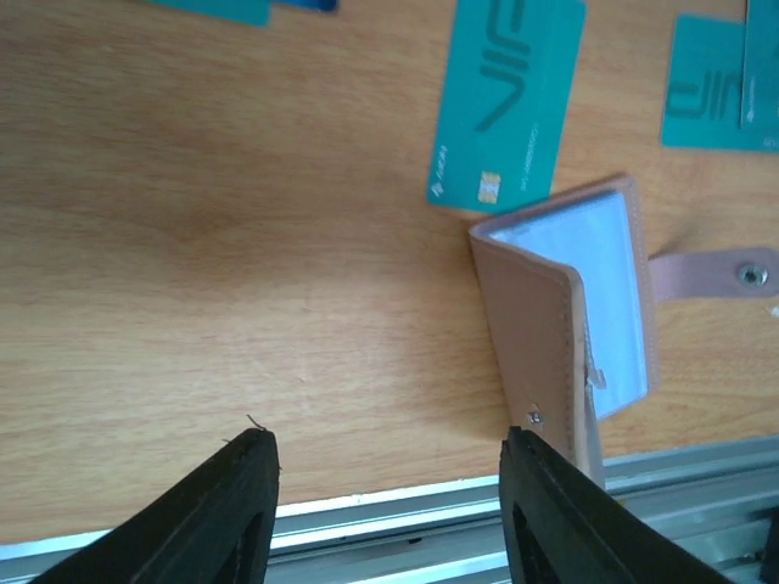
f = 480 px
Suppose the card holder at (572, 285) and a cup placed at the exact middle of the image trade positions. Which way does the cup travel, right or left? right
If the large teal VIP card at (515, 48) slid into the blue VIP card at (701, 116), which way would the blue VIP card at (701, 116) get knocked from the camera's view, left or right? right
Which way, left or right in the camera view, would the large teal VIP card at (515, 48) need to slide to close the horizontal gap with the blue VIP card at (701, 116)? right
